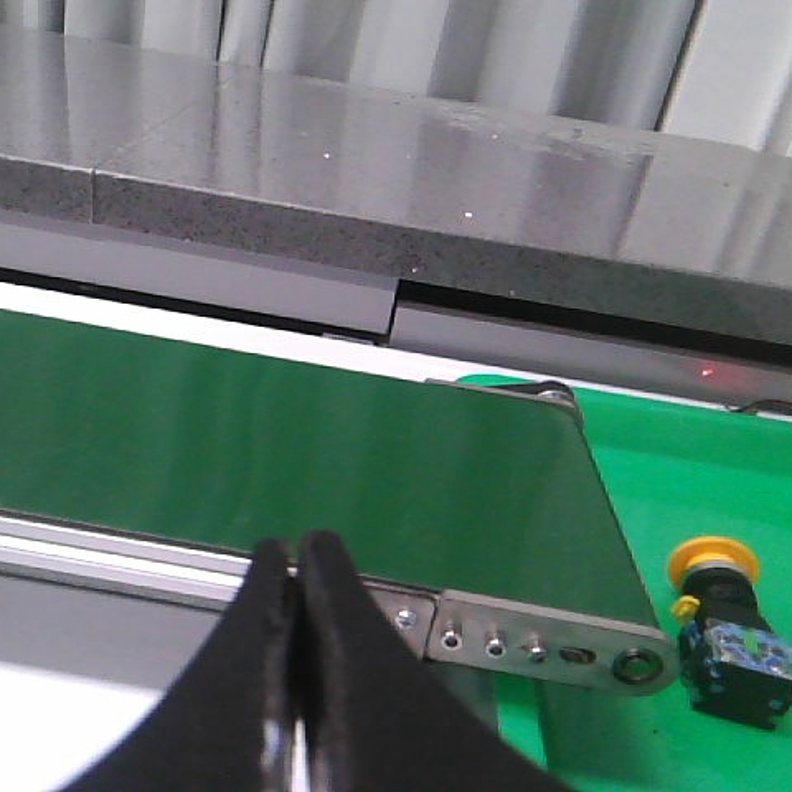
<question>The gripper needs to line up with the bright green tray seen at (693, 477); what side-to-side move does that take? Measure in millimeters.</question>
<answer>Estimate: 236 millimeters right.</answer>
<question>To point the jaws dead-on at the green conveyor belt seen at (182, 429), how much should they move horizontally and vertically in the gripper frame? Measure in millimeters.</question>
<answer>Shift 51 millimeters left and 70 millimeters down.</answer>
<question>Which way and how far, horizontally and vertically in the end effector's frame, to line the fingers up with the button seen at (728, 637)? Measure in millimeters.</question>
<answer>Move the gripper 173 millimeters right and 145 millimeters down.</answer>
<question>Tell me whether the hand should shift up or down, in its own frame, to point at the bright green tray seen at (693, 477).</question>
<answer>You'd move down.</answer>
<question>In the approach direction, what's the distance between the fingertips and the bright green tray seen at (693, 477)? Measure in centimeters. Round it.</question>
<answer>Looks like 34 centimeters.</answer>
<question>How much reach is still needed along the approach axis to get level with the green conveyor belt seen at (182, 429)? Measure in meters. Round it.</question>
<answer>Close to 0.21 meters.</answer>
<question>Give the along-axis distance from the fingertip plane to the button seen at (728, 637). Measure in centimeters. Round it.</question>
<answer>That'd be 18 centimeters.</answer>
